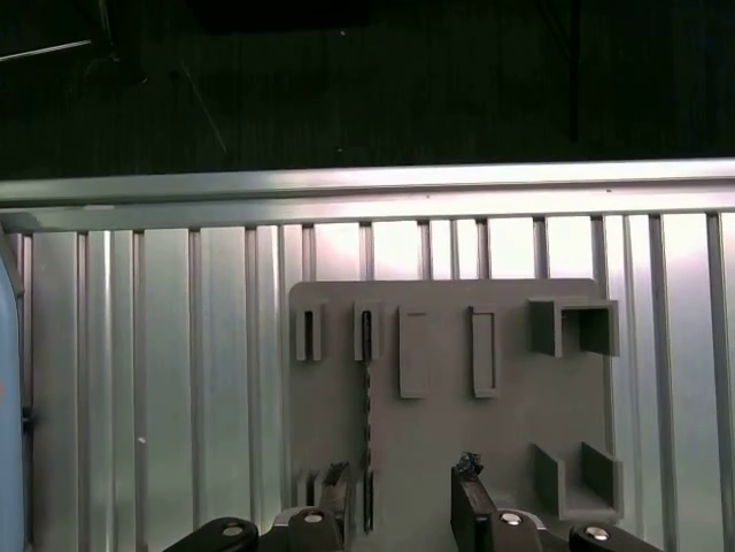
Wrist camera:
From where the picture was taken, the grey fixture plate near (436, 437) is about 30.1 cm away.
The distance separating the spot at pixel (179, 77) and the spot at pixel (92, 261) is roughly 99.9 cm.
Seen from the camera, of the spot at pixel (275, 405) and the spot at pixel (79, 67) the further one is the spot at pixel (79, 67).
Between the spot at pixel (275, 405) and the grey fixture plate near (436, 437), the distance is 11.1 cm.
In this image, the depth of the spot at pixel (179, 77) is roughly 113.4 cm.
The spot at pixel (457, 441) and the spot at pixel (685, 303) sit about 18.2 cm from each other.
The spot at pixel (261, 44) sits 113.5 cm from the camera.
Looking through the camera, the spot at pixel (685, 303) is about 30.8 cm away.
